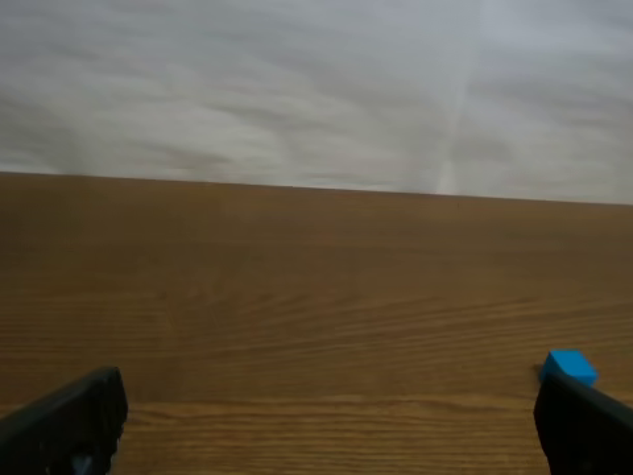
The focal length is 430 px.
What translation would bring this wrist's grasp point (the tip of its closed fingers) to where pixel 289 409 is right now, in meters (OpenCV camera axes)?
(-0.021, 0.085, 0.203)

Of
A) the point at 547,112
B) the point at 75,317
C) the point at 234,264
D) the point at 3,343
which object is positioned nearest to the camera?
the point at 3,343

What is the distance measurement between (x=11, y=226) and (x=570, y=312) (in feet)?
1.994

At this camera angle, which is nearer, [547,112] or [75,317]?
[75,317]

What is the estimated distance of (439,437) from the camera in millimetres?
289

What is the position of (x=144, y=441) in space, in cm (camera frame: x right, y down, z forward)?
(-10.8, 12.9, 27.0)

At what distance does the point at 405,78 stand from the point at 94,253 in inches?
17.46

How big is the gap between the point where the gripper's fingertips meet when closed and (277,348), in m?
0.261

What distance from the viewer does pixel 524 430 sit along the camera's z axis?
0.299 meters

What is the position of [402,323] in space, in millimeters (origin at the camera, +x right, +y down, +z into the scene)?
(80, 79, 391)

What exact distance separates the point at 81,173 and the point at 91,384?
0.609m

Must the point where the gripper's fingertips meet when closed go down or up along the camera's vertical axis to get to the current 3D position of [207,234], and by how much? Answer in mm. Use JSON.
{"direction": "up", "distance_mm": 40}

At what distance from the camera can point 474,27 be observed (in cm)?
55.2

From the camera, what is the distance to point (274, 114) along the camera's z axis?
59.2 centimetres

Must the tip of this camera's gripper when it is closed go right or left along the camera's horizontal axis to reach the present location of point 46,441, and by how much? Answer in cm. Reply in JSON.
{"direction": "left", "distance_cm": 5.0}

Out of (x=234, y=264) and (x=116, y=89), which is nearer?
(x=234, y=264)

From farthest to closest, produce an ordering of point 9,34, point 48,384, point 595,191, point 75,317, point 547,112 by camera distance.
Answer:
point 595,191
point 547,112
point 9,34
point 75,317
point 48,384

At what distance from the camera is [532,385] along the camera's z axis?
1.103 feet

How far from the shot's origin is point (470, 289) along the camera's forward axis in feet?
1.473

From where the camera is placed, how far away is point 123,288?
1.313ft

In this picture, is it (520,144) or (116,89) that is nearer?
(116,89)

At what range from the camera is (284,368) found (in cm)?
33.3

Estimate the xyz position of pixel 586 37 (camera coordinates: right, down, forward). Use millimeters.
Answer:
(365, -270, 566)

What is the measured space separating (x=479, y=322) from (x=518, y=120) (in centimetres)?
36.4

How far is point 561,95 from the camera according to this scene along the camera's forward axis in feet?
1.985

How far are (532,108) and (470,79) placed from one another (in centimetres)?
10.8

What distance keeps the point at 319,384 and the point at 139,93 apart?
45.3 centimetres
